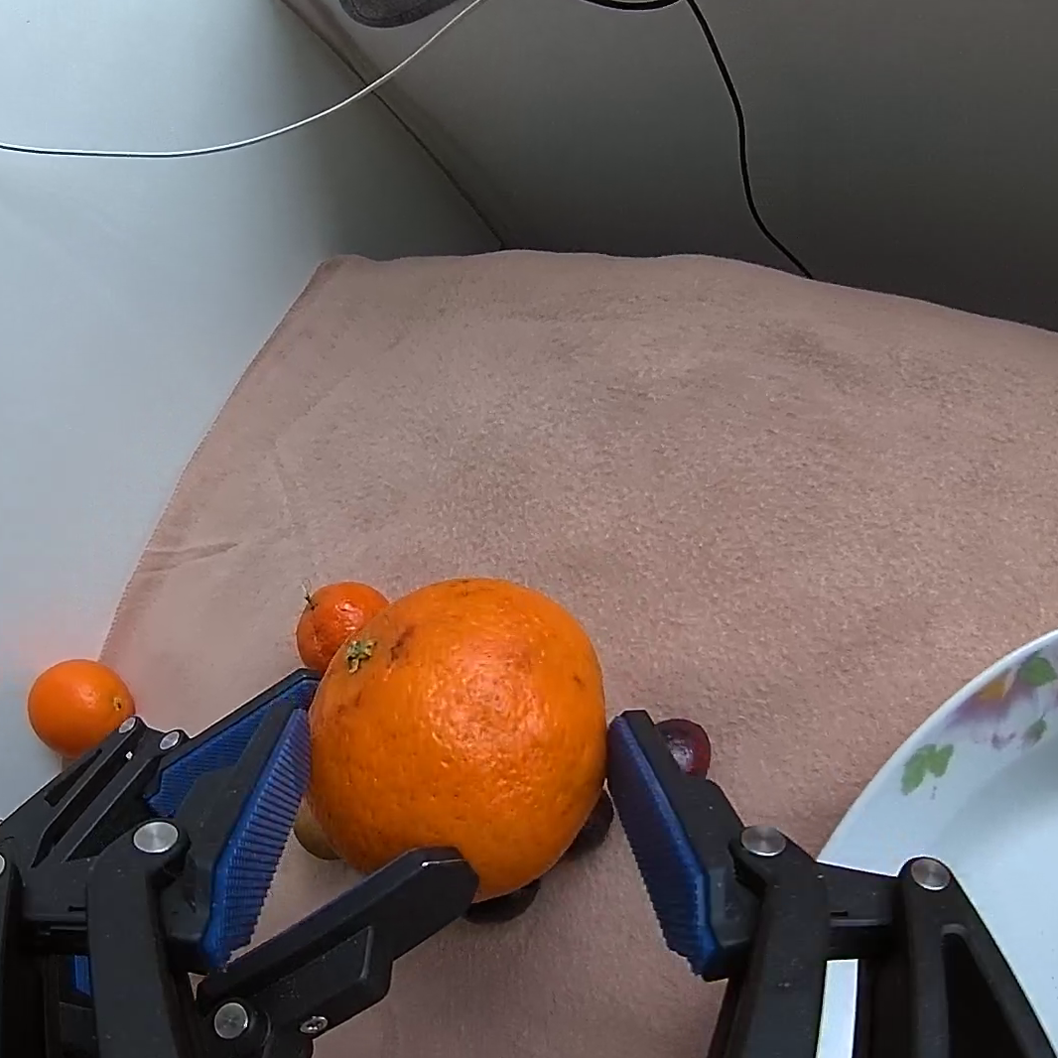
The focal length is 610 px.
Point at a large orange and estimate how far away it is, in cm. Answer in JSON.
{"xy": [461, 718], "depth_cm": 10.6}
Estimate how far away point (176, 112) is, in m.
0.283
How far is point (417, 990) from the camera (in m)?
0.175
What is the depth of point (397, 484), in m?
0.274
